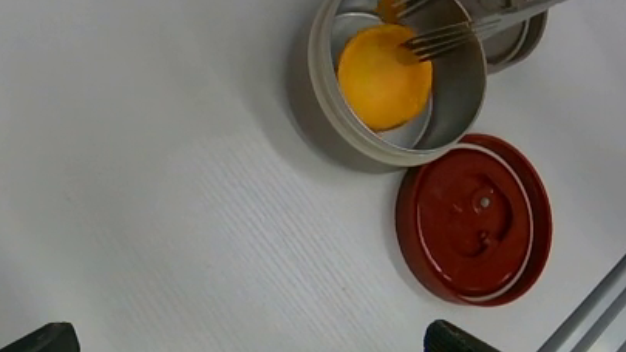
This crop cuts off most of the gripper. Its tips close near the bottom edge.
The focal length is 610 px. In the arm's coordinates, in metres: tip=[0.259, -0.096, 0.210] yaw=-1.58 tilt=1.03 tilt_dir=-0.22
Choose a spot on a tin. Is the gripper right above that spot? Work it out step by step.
Tin: at (466, 98)
Spot straight below the gripper: (137, 338)
Gap right in the image ≈ 0.197 m
Gap up in the image ≈ 0.148 m
Image right, in the arm's axes = (cos(yaw), sin(yaw)) = (cos(-1.58), sin(-1.58)) = (-0.009, -1.000)
Image up, in the arm's axes = (-sin(yaw), cos(yaw)) = (1.000, -0.009)
Move = gap right · image right + gap up · image up = 0.197 · (-0.009, -1.000) + 0.148 · (1.000, -0.009) = (0.146, -0.198) m
Goal = tip + move = (0.259, -0.096) + (0.146, -0.198) = (0.405, -0.294) m
Length of the move = √(0.146² + (-0.198)²) = 0.246 m
Lined up (within 0.02 m)? 0.246 ≥ 0.02, so no
